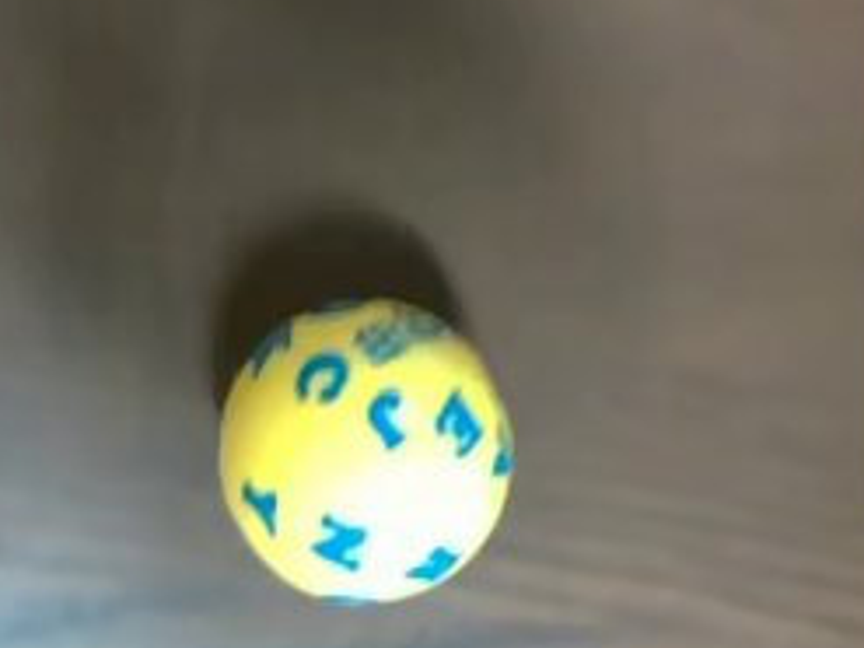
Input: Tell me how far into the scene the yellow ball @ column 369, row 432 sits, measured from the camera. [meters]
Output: 0.229m.
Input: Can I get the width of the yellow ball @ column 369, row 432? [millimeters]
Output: 62mm.
